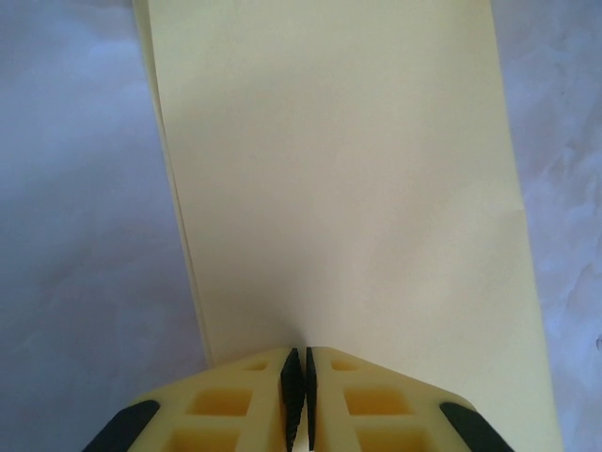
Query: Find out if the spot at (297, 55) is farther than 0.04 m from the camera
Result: Yep.
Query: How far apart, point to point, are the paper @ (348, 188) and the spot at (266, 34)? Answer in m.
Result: 0.042 m.
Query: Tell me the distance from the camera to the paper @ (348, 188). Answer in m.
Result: 0.096 m.
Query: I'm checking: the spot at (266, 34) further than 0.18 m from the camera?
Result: Nope.
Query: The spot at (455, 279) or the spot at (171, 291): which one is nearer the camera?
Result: The spot at (171, 291).
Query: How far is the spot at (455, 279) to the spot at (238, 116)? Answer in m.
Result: 0.077 m.
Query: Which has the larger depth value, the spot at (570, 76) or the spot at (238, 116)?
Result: The spot at (570, 76).
